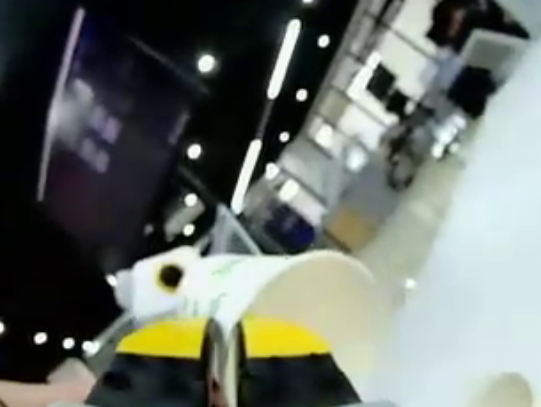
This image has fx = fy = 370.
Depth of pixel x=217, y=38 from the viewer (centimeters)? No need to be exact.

About 345 cm from the camera.

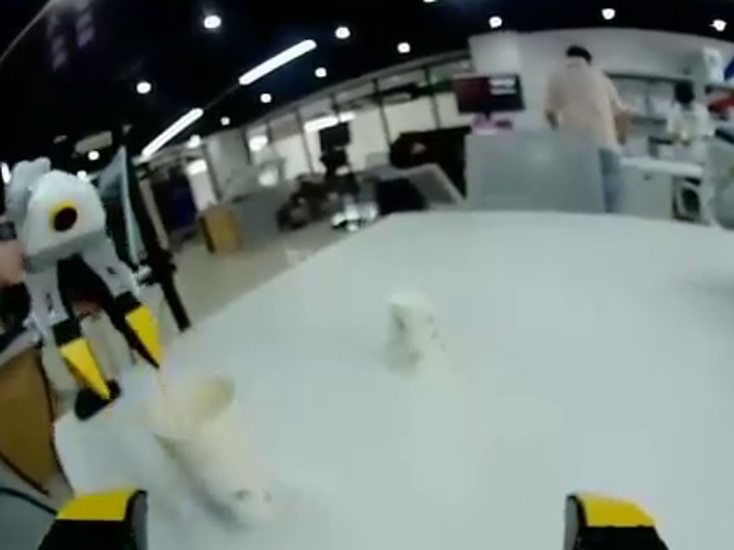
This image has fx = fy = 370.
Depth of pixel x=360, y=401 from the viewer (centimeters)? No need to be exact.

About 37 cm from the camera.

